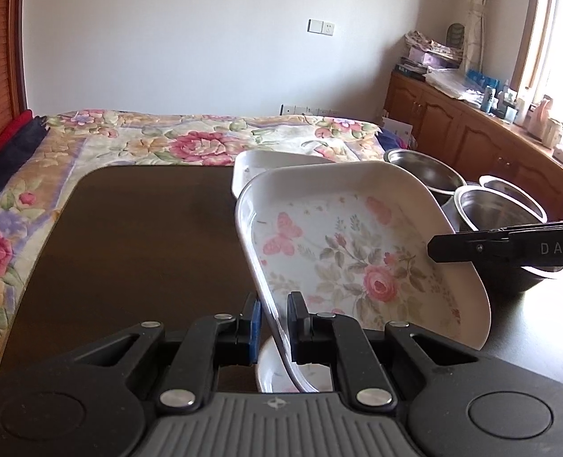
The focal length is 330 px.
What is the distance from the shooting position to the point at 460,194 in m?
0.349

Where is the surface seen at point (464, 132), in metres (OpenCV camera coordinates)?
(0.949, -0.501, 1.505)

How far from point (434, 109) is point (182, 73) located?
1.497 meters

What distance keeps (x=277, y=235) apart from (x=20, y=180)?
79.2 cm

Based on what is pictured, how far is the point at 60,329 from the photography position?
0.200m

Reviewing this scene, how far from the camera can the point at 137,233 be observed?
0.990ft

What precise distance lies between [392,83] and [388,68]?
0.115 metres

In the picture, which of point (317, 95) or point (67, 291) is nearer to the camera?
point (67, 291)

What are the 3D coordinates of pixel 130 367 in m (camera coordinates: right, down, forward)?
(-0.035, 0.033, 0.068)

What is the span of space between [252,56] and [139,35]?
2.288 feet

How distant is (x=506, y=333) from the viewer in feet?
0.859

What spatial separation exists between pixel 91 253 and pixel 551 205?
149.1 cm

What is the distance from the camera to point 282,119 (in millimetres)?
1347

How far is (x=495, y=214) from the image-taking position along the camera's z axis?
375 millimetres

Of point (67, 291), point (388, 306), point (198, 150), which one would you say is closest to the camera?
point (388, 306)

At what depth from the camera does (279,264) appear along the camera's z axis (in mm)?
178

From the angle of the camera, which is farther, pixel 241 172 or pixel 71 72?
pixel 71 72

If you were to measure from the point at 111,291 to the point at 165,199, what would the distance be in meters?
0.141

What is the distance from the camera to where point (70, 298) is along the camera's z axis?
0.737 feet

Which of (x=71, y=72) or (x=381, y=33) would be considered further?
(x=381, y=33)

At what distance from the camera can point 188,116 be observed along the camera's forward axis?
1270 millimetres

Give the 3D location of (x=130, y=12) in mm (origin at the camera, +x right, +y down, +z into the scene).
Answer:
(-858, -1227, 1463)

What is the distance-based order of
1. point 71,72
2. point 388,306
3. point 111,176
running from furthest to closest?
1. point 71,72
2. point 111,176
3. point 388,306
